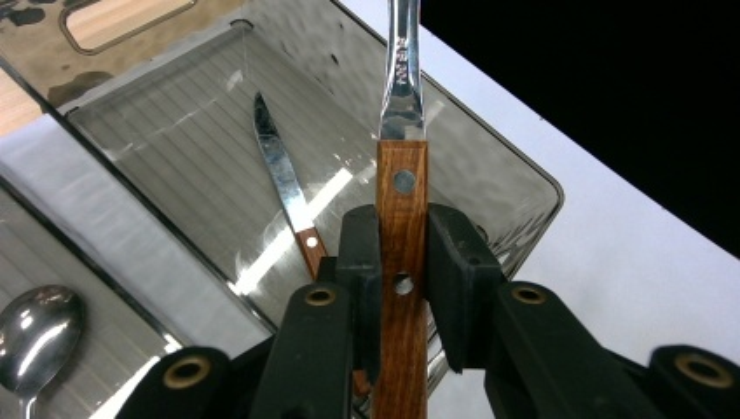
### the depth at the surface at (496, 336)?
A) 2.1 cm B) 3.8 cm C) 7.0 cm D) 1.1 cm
C

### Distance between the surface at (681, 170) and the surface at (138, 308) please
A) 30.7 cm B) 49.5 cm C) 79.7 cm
B

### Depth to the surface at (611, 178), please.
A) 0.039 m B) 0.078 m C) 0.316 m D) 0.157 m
C

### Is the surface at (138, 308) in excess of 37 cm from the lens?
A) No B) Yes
A

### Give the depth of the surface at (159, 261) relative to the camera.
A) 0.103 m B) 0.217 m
B

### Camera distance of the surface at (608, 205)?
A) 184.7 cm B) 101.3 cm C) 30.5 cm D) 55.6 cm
C

